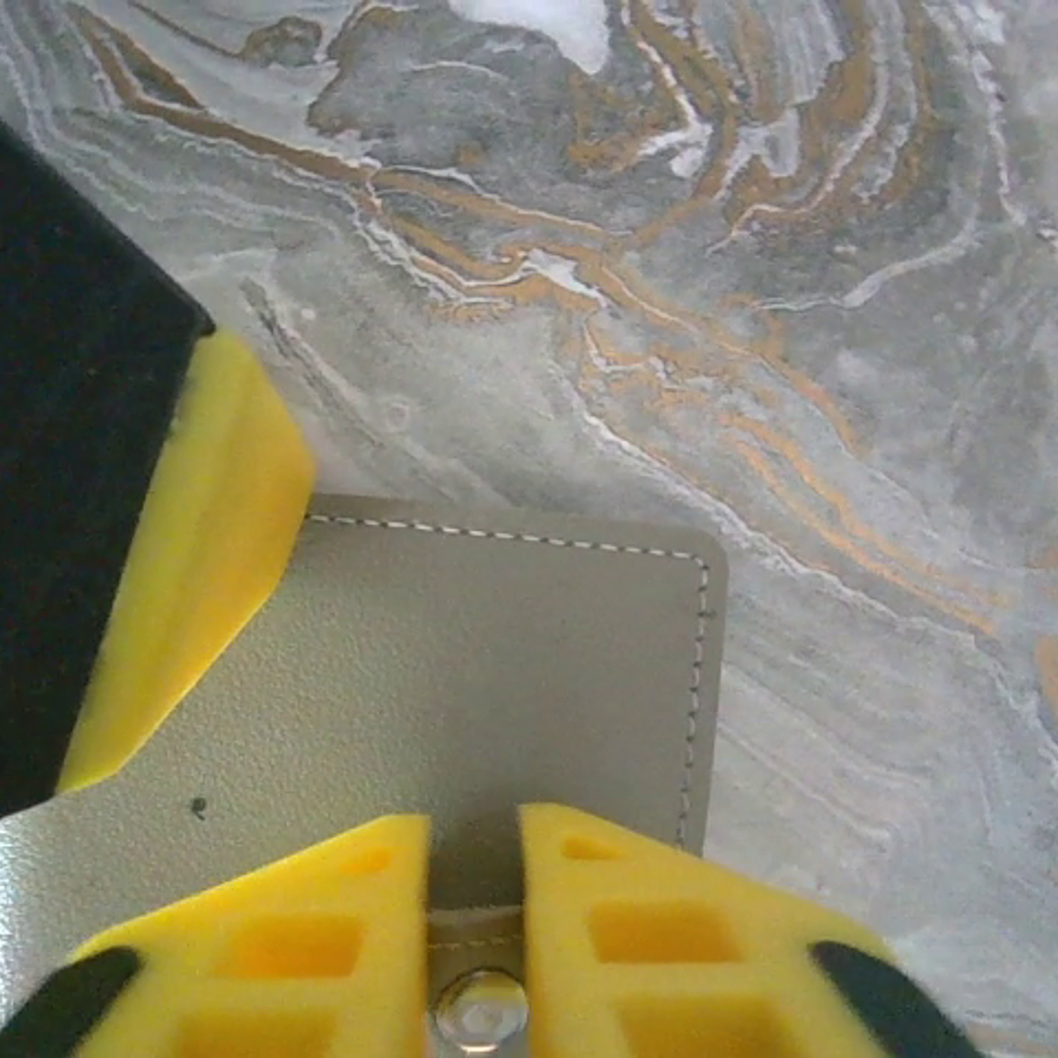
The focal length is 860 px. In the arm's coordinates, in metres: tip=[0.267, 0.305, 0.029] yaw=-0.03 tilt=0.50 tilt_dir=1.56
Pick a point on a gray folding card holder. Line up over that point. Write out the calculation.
Gray folding card holder: pixel (455, 666)
Spot straight below the gripper: (475, 846)
Gap right in the image ≈ -0.003 m
Gap up in the image ≈ 0.020 m
Image right, in the arm's axes = (cos(yaw), sin(yaw)) = (cos(-0.03), sin(-0.03)) = (1.000, -0.030)
Image up, in the arm's axes = (-sin(yaw), cos(yaw)) = (0.030, 1.000)
Move = gap right × image right + gap up × image up = -0.003 × (1.000, -0.030) + 0.020 × (0.030, 1.000) = (-0.002, 0.020) m
Goal = tip + move = (0.267, 0.305) + (-0.002, 0.020) = (0.265, 0.325) m
Distance to move = √((-0.002)² + 0.020²) = 0.02010 m
Already lined up (within 0.02 m)? 0.02010 ≥ 0.02, so no
